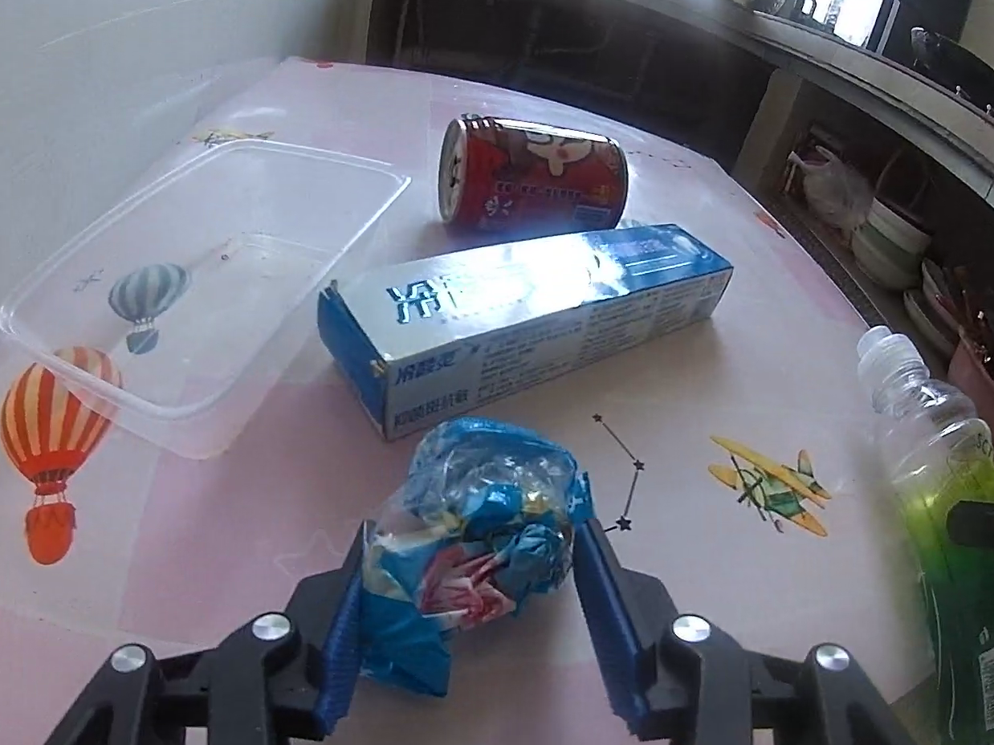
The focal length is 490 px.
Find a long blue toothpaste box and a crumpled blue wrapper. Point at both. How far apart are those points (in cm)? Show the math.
Long blue toothpaste box: at (514, 310), depth ~ 16.1 cm
Crumpled blue wrapper: at (486, 519), depth ~ 10.1 cm
Difference across the image ~ 5.7 cm
Depth difference = 16.1 - 10.1 = 6.0 cm
Straight-line distance = sqrt(difference across the image**2 + depth difference**2) = sqrt(5.7**2 + 6.0**2) = 8.3 cm
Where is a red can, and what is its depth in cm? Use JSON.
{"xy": [534, 173], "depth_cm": 21.5}
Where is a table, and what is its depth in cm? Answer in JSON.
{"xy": [674, 390], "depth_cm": 20.2}
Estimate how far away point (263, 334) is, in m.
0.179
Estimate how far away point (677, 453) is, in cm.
17.9
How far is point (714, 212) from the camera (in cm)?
36.9
